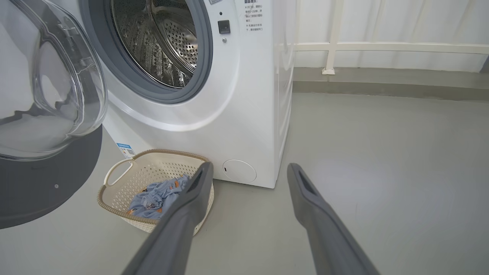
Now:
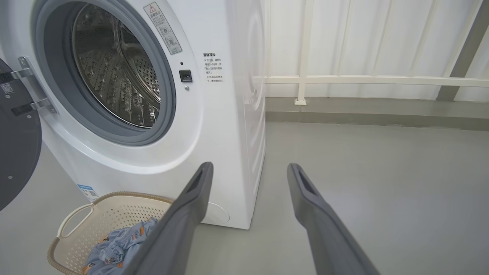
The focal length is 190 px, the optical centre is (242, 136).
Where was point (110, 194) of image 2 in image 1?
[147, 151]
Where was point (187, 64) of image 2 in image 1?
[226, 14]
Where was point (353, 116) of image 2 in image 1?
[385, 87]
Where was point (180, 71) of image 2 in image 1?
[219, 22]
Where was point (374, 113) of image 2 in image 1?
[409, 84]
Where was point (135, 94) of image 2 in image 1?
[165, 60]
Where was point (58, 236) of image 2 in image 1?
[104, 184]
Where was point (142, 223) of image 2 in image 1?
[175, 178]
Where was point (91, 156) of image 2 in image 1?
[130, 114]
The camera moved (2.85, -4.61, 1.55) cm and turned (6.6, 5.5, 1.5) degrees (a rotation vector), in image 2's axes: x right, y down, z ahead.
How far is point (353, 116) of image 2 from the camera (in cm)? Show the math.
In image 1: (385, 87)
Lens distortion: small
With the camera's turn undone = (385, 87) rotated by (-6.6, -5.5, -1.5) degrees = (355, 109)
Disparity in y = 109 − 116 = -7 px, too small to triangulate
Depth by eye ≈ 101.4 cm
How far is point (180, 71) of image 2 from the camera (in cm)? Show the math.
In image 1: (219, 22)
Lens distortion: small
With the camera's turn undone = (219, 22) rotated by (-6.6, -5.5, -1.5) degrees = (200, 49)
Disparity in y = 49 − 71 = -22 px
Pixels from centre = 49 − 136 = -87 px
Depth = (focal length × move down − pixels from centre × move ahead) ÷ disparity = (190 × (-4.61) − (-87) × 1.55) ÷ (-22) = (-875.9 − (-134.85)) ÷ (-22) = -741.05 ÷ (-22) = 33.7 cm
